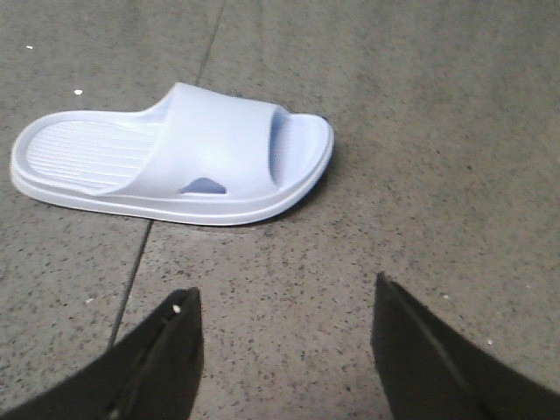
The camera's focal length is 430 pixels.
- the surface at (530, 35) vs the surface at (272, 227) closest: surface at (272, 227)
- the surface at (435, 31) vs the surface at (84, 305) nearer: surface at (84, 305)
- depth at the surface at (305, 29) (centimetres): 48
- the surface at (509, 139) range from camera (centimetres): 36
